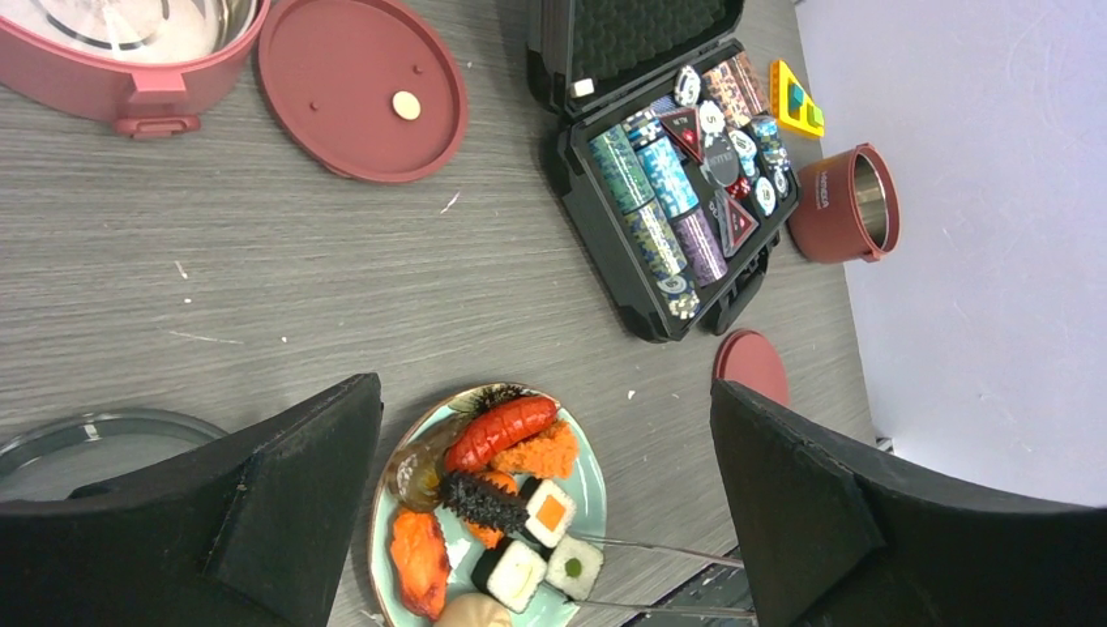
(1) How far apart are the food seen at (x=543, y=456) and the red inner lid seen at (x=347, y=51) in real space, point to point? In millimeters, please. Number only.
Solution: 319
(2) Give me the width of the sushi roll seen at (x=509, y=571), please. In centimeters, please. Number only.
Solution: 4.6
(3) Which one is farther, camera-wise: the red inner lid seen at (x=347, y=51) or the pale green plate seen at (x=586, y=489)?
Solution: pale green plate
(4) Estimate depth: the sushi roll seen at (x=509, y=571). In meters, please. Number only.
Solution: 0.388
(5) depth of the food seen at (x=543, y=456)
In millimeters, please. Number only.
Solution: 412
